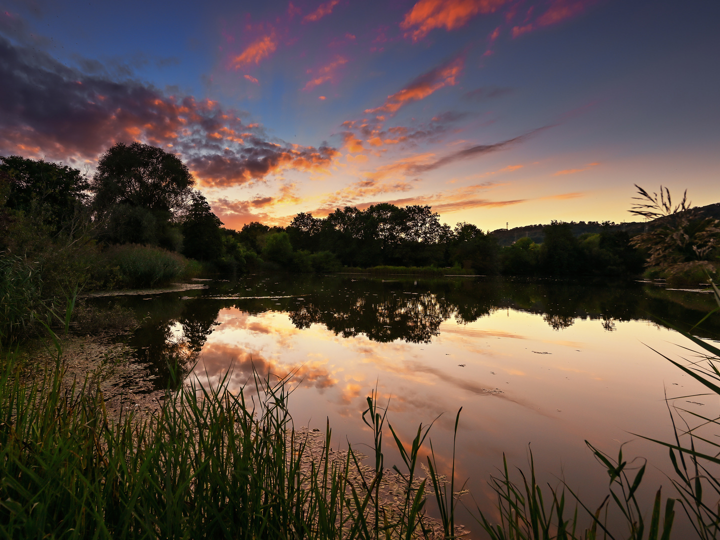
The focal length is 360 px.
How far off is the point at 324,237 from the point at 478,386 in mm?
45153

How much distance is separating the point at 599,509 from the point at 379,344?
5233 mm

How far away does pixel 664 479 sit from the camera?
8.80ft

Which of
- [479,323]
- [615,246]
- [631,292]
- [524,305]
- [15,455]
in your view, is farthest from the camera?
[615,246]

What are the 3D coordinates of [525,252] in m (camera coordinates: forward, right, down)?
(40.34, 16.80, -1.84)

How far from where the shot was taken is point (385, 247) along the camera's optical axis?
45.2 metres

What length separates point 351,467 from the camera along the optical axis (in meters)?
2.64

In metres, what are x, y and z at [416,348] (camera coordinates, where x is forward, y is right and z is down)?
(5.95, 0.85, 1.25)

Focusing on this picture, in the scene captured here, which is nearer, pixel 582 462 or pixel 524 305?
pixel 582 462

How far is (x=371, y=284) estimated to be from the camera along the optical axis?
70.1 feet

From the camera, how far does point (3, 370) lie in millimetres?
1950

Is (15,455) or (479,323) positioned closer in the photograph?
(15,455)

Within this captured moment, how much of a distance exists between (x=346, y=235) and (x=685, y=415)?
1740 inches

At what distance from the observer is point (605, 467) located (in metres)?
2.88

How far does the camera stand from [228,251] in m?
33.2

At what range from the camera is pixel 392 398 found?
3.75 m

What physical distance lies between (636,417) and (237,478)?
147 inches

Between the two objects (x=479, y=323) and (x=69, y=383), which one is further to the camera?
(x=479, y=323)

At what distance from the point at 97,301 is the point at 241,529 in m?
10.3

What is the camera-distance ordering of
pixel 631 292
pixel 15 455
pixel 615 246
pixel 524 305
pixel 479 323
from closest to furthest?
pixel 15 455, pixel 479 323, pixel 524 305, pixel 631 292, pixel 615 246

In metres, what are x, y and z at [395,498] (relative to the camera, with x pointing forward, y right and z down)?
(2.34, 0.21, 1.44)

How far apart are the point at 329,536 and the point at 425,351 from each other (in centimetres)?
451

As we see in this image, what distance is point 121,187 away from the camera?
897 inches
